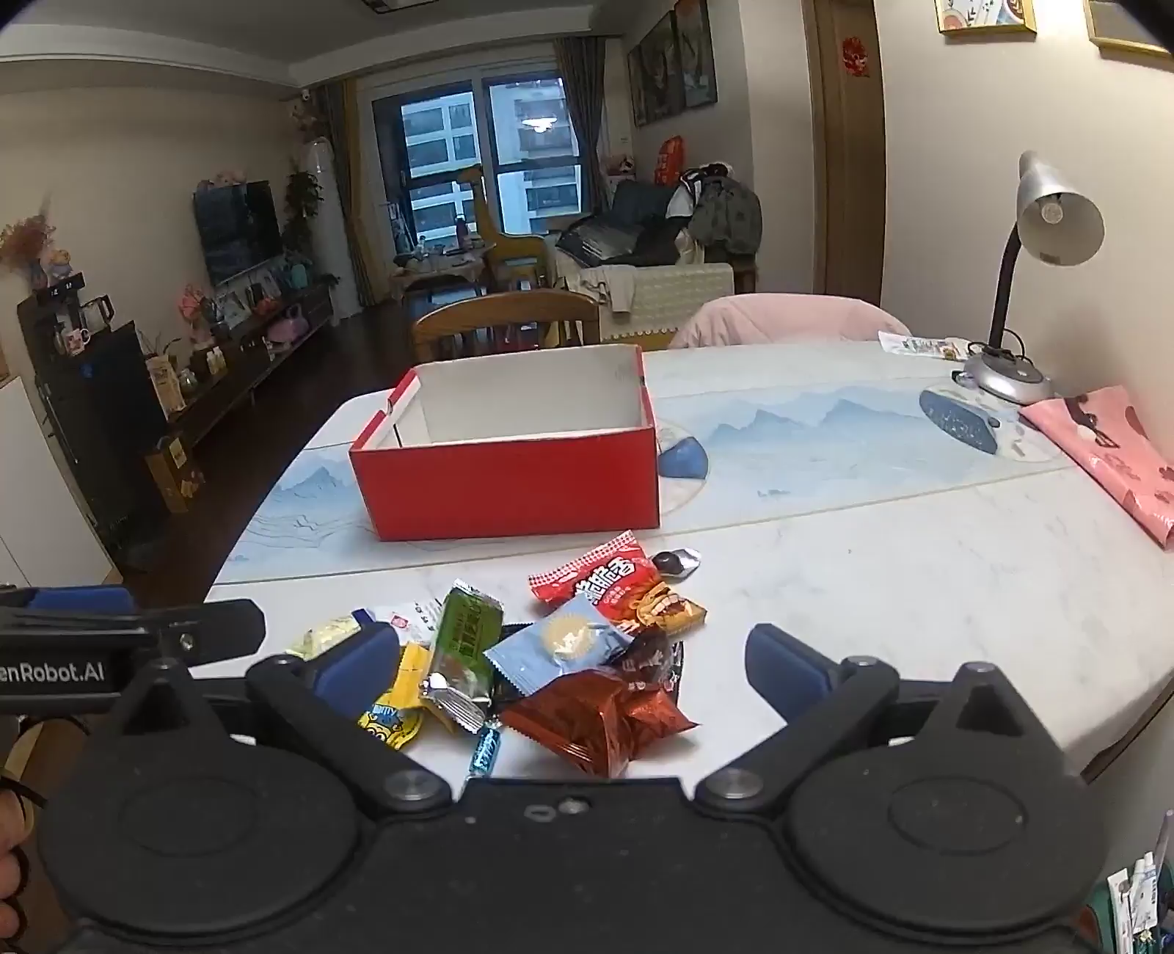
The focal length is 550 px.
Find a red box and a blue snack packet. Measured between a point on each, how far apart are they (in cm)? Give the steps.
Red box: pixel (527, 442), depth ≈ 44.6 cm
Blue snack packet: pixel (572, 641), depth ≈ 34.7 cm
Offset in the image plane ≈ 14.3 cm
Depth offset = 44.6 − 34.7 = 9.9 cm
Straight-line distance = √(offset in the image plane² + depth offset²) = √(14.3² + 9.9²) = 17.4 cm
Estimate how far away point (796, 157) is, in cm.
188.1
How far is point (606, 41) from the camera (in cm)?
351.7
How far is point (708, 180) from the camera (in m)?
2.08
